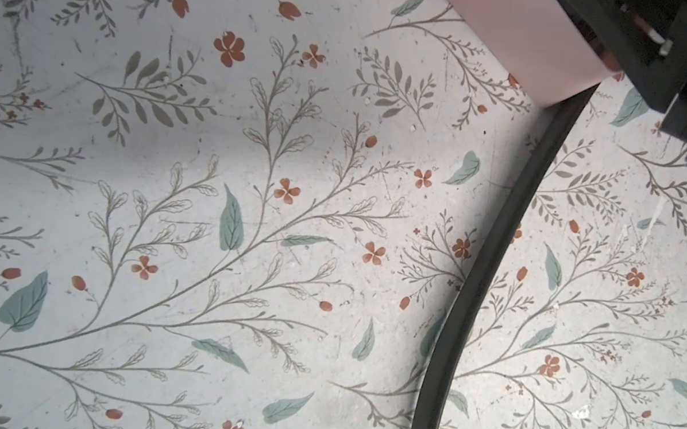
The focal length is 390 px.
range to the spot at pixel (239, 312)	24.1 cm.
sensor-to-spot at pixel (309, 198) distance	24.2 cm.
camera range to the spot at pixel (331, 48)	24.2 cm.
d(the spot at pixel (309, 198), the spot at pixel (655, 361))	27.4 cm.
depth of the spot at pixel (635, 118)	24.5 cm.
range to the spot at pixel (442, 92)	24.3 cm.
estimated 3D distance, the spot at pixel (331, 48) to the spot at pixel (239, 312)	15.6 cm.
